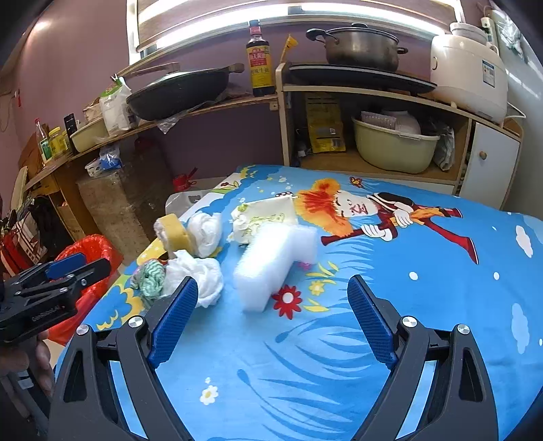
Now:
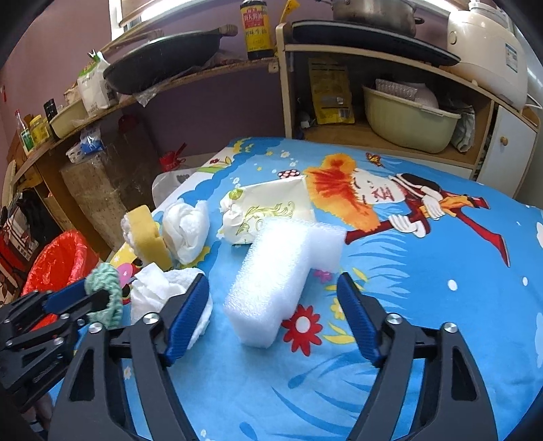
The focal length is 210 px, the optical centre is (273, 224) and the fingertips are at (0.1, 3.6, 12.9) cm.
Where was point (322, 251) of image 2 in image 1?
[301, 246]
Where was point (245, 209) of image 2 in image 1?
[249, 218]
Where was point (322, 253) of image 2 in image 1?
[302, 248]
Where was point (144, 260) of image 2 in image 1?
[171, 254]
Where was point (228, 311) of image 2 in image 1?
[233, 289]
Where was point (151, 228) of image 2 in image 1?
[180, 229]
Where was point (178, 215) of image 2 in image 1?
[200, 221]
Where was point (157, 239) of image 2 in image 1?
[185, 236]
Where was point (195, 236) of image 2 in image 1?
[213, 236]
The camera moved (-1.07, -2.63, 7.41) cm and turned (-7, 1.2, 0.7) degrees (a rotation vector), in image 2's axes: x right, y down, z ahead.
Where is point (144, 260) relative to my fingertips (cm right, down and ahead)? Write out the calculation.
Same point in image 1: (171, 254)
Lens distortion: too large to triangulate
Depth ~ 16.6 cm
Right of the camera ~ -12.0 cm
Down from the camera ~ 3.4 cm
Offset = (right, down, depth) - fingertips = (-12.0, 3.4, 16.6) - (0.1, 3.6, 12.9) = (-12.1, -0.2, 3.7) cm
Would the fingertips close on that exact spot? no
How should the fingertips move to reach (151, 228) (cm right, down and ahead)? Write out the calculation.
Same point in image 1: (180, 229)
Lens distortion: significant, but it mostly cancels in the depth
Corrected for the turn = (180, 229) rotated by (7, -1.2, -0.7) degrees = (174, 204)
Disparity in y = 204 - 228 = -24 px
Pixels from centre = 204 - 224 = -20 px
Depth = (focal length * move down - pixels from centre * move ahead) / disparity = (210 * (-2.63) - (-20) * 7.41) / (-24) = (-552.3 - (-148.2)) / (-24) = -404.1 / (-24) = 16.8 cm
Right of the camera ~ -11.1 cm
Down from the camera ~ 0.4 cm
Offset = (right, down, depth) - fingertips = (-11.1, 0.4, 16.8) - (0.1, 3.6, 12.9) = (-11.2, -3.2, 3.9) cm
Would the fingertips close on that exact spot? no
